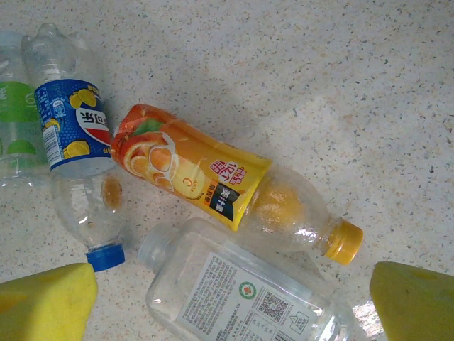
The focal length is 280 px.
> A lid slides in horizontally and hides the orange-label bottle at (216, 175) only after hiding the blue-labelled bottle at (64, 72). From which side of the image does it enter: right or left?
left
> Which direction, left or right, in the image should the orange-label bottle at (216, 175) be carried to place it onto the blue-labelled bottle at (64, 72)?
left
